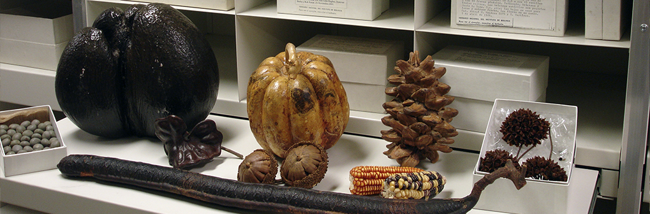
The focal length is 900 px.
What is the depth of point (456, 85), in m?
1.736
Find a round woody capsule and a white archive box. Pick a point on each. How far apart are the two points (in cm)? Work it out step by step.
Round woody capsule: pixel (258, 168), depth ≈ 157.4 cm
White archive box: pixel (488, 81), depth ≈ 170.3 cm
Offset in the image plane ≈ 45.5 cm
Depth offset = 170.3 − 157.4 = 12.9 cm
Distance = √(offset in the image plane² + depth offset²) = √(45.5² + 12.9²) = 47.3 cm
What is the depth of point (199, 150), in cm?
169.2
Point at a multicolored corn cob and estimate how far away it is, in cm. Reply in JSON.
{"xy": [373, 178], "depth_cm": 156.2}
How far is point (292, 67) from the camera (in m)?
1.654
